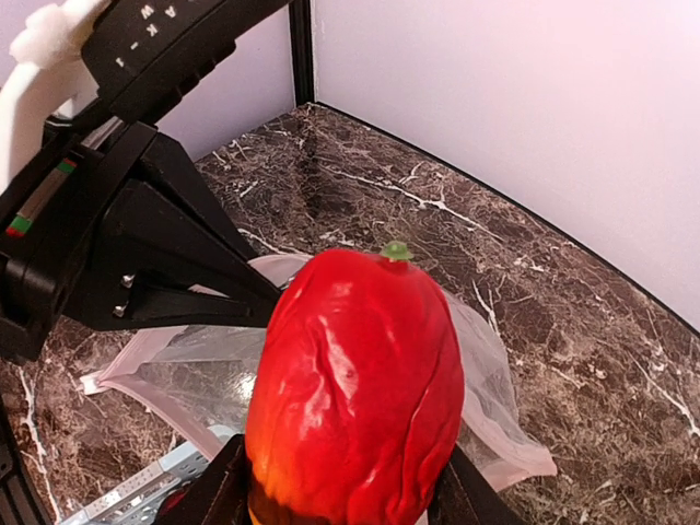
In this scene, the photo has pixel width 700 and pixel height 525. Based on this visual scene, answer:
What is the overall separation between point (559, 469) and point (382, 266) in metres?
0.357

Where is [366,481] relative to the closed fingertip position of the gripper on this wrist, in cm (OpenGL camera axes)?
(0.5, 0.9, 2.9)

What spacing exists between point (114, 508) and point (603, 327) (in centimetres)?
53.8

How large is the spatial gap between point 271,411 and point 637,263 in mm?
577

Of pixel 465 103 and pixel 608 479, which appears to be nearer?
pixel 608 479

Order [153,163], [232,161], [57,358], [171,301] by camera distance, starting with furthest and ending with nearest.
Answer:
1. [232,161]
2. [57,358]
3. [171,301]
4. [153,163]

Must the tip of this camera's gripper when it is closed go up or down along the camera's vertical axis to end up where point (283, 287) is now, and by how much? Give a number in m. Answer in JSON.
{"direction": "up", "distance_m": 0.043}

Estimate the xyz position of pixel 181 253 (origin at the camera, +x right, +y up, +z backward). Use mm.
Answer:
(-46, 3, -103)

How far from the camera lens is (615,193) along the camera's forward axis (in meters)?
0.408

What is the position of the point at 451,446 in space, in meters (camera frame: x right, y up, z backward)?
(0.025, -0.041, -0.074)

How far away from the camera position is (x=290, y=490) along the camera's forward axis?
2.59 inches

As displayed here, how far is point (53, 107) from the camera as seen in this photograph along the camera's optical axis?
0.066 metres

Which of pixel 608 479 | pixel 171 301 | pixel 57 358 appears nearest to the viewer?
pixel 171 301

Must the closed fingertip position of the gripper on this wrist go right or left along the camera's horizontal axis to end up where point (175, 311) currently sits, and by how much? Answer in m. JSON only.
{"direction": "left", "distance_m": 0.062}

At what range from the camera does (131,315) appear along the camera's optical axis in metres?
0.122

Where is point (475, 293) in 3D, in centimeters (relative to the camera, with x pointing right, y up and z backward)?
(15.8, -3.5, -41.8)

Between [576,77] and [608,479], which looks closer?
[608,479]

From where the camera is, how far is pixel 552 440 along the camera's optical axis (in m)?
0.306

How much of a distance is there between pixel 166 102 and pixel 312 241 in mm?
397

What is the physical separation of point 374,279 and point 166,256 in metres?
0.063

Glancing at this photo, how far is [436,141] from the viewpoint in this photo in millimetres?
586

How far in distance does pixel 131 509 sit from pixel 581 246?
614 mm

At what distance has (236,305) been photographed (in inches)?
5.38

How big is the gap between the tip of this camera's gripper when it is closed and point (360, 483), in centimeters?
3.0

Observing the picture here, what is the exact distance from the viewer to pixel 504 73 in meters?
0.434

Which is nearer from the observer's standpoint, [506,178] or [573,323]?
[573,323]

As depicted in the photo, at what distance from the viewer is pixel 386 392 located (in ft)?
0.220
